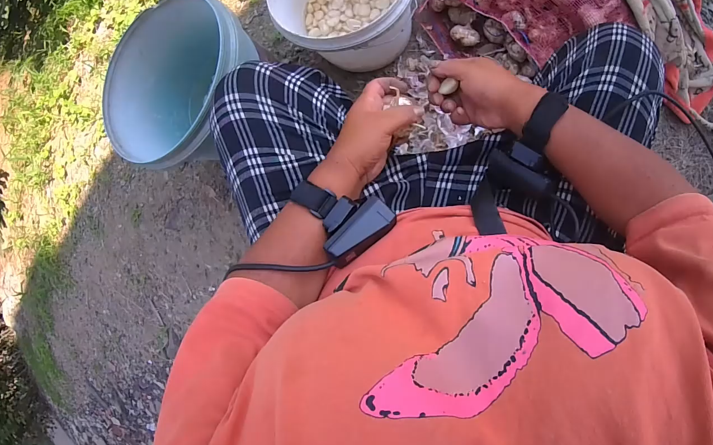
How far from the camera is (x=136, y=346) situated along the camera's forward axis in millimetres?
1010

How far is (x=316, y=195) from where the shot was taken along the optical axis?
31.9cm

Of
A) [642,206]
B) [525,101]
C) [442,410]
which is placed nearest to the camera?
[442,410]

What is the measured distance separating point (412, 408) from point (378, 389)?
0.02 meters

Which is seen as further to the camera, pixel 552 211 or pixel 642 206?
pixel 552 211

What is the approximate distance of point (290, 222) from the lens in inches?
12.54

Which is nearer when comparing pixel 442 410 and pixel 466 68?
pixel 442 410

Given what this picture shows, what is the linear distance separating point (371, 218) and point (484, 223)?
3.93 inches

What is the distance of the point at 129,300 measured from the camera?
3.243ft

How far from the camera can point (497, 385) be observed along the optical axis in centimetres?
16.3

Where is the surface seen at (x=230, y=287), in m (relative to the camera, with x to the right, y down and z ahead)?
(-0.113, 0.058, 0.290)

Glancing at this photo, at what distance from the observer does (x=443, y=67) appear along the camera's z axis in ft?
1.09

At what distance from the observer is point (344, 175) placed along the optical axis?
0.33 metres

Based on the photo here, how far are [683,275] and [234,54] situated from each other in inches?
22.89

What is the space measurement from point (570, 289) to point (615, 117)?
229 mm

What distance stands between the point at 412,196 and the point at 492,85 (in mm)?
158

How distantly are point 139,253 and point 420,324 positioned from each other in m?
1.04

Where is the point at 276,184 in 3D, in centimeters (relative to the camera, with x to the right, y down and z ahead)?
(-8.5, -4.0, 36.0)

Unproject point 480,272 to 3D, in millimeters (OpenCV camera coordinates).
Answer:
(77, 32, 205)

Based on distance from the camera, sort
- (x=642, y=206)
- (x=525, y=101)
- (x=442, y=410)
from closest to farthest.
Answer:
(x=442, y=410)
(x=642, y=206)
(x=525, y=101)

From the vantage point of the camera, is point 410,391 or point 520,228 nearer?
point 410,391

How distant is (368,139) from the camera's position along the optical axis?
318 mm

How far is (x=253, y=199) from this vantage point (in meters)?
0.37
